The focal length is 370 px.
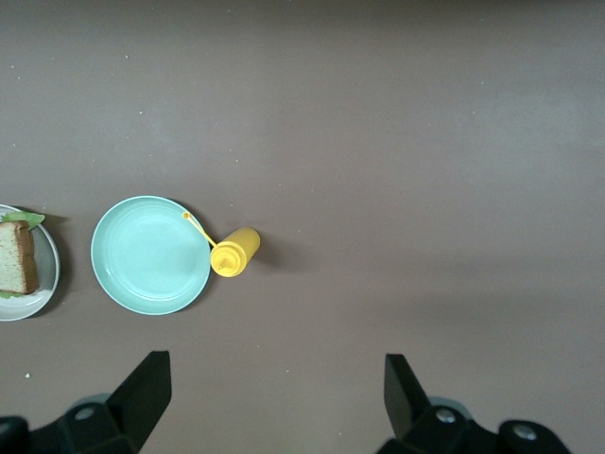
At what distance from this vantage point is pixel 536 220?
0.597 metres

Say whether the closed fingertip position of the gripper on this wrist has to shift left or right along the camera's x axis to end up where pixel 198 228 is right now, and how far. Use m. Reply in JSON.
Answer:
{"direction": "left", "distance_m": 0.159}

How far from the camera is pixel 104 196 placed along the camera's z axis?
60.7 centimetres

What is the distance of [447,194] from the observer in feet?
1.950

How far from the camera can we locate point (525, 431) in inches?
3.71

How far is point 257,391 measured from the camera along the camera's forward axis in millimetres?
647

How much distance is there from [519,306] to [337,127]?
1.411ft

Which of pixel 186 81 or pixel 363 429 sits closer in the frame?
pixel 186 81

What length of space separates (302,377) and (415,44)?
22.87 inches

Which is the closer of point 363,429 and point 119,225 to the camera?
point 119,225

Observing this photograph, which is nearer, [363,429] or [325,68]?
[325,68]

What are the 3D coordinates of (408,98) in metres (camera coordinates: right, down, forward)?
(0.164, -0.205, 0.576)

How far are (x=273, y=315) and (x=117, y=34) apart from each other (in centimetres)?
51.9

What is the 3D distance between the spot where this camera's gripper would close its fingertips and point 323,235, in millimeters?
446

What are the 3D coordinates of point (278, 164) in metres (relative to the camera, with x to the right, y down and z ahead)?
(-0.043, -0.104, 0.592)

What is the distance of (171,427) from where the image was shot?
0.661 metres

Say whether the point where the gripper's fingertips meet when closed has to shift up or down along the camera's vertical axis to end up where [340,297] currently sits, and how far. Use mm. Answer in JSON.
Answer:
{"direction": "down", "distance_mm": 57}

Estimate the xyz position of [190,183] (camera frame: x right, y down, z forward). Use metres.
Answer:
(-0.188, -0.075, 0.600)

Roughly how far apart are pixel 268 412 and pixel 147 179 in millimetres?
458

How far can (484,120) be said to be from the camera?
578mm

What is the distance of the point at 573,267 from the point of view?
0.606m

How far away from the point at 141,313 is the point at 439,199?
0.524 m

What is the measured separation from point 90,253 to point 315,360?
1.405 feet

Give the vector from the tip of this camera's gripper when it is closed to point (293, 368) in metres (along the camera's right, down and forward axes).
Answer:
(-0.009, 0.185, 0.476)

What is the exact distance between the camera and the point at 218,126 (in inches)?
23.11
